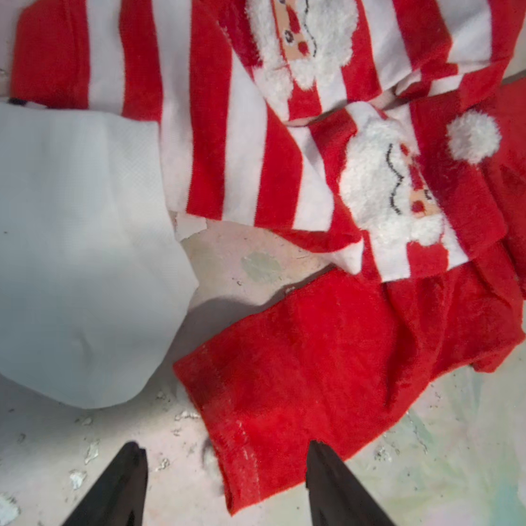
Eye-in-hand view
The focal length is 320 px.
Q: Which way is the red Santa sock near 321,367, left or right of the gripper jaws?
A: right
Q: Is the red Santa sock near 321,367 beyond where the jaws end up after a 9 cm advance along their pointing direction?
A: nope
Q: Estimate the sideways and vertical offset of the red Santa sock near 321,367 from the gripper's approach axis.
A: right: 4.4 cm, down: 2.0 cm
